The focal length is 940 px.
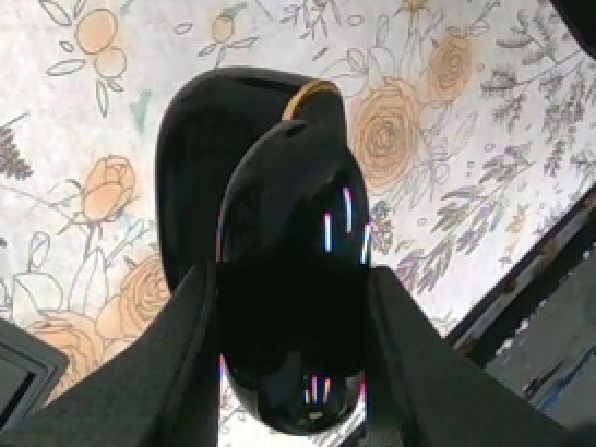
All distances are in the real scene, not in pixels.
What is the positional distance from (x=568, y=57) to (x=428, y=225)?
0.360 ft

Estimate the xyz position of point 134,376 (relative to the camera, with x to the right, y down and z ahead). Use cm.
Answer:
(-1.7, 1.5, 9.8)

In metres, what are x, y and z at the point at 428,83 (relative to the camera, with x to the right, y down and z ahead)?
(0.049, -0.053, 0.351)

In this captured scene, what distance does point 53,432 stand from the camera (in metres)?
0.082

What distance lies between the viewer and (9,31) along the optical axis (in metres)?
0.228

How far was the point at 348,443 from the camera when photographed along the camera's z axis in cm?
38.0

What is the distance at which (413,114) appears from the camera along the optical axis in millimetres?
349

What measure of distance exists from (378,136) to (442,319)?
0.102 metres

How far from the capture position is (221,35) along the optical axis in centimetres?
27.4

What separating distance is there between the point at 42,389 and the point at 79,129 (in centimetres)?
6.8

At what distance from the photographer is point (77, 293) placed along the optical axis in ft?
0.869

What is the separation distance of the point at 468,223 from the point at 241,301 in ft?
0.888

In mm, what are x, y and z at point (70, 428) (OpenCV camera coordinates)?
(-20, 18, 84)

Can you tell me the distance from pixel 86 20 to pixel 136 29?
16 millimetres

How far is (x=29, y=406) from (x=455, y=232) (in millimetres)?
206

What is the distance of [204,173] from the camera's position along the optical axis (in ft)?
0.500

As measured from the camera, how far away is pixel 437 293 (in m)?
0.393

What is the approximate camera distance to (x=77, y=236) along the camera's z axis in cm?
25.9
